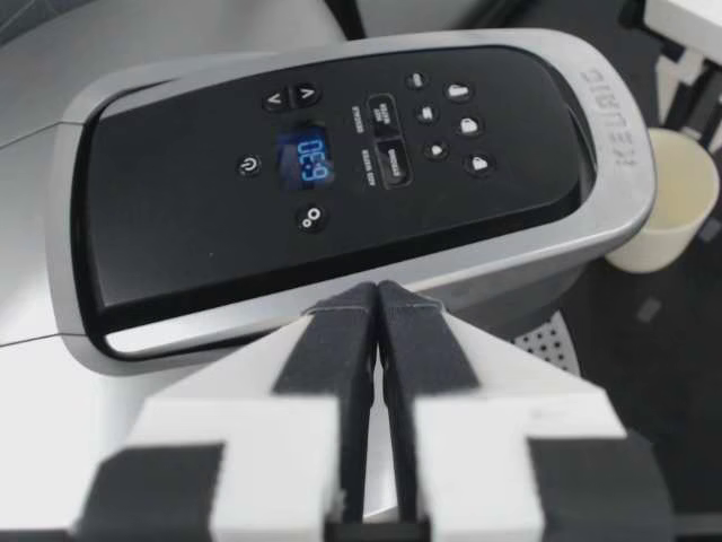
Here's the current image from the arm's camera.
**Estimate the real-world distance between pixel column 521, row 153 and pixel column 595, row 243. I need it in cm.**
3.9 centimetres

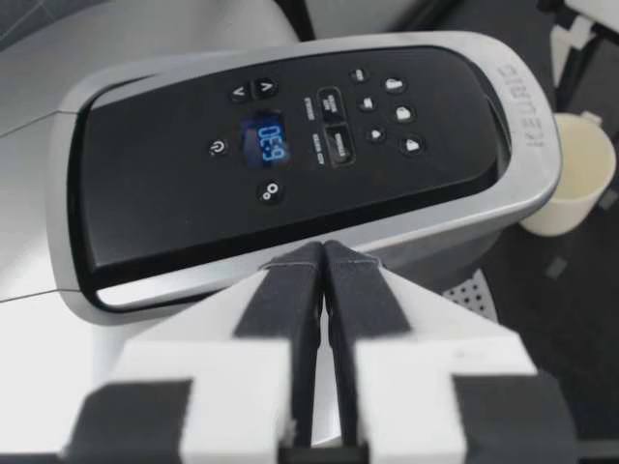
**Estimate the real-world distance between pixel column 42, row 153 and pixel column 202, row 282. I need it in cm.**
10.6 centimetres

